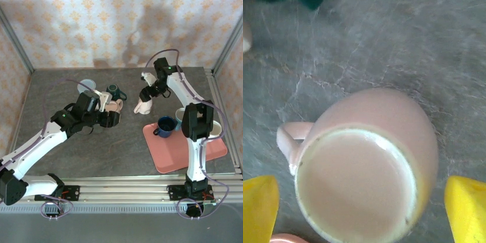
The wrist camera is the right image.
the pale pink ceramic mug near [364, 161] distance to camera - 9.1 cm
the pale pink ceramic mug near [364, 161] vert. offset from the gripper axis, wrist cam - up 1.1 cm
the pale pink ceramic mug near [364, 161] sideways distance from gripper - right 0.1 cm
